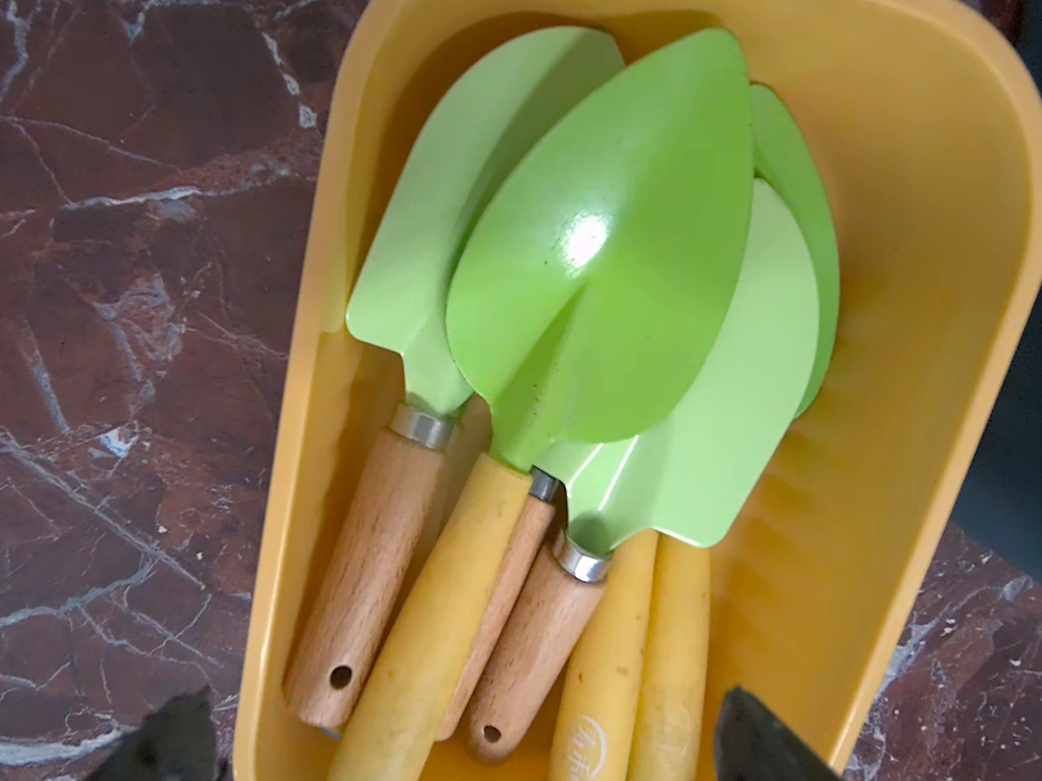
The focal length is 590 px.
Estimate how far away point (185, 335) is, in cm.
19.7
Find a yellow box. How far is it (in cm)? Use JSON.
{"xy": [904, 86], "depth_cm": 13.8}
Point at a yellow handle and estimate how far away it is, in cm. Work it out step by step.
Pixel: (600, 687)
Endpoints: (567, 673), (640, 685)
Apparent span = sqrt((640 - 567)^2 + (685 - 673)^2) = 74 px
Real span ≈ 2.2 cm
Distance from the camera = focal length * real span / apparent span = 590 * 2.2 / 74 = 17.5 cm
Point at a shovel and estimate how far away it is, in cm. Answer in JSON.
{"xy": [536, 75], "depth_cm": 14.4}
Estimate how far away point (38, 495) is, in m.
0.21
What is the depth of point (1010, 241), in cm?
13.9
